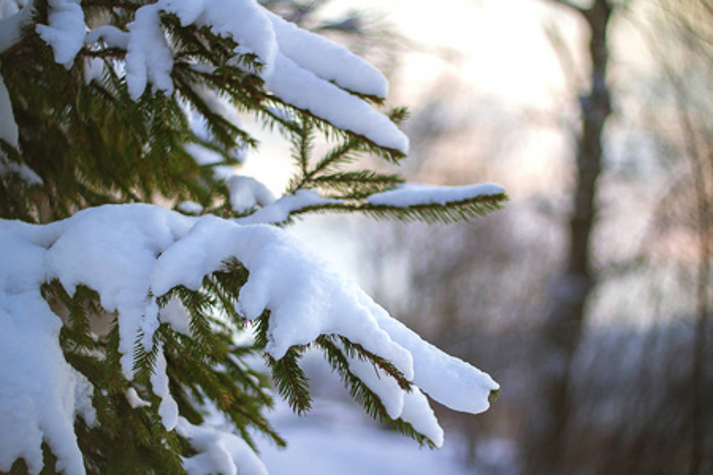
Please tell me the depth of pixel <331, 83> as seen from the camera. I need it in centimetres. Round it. ~59 cm
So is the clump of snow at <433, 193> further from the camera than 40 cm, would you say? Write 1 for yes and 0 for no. 1
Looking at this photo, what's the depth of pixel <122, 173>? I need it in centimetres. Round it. ~80 cm
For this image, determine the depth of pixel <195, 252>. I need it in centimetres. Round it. ~49 cm
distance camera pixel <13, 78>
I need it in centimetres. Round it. ~67 cm
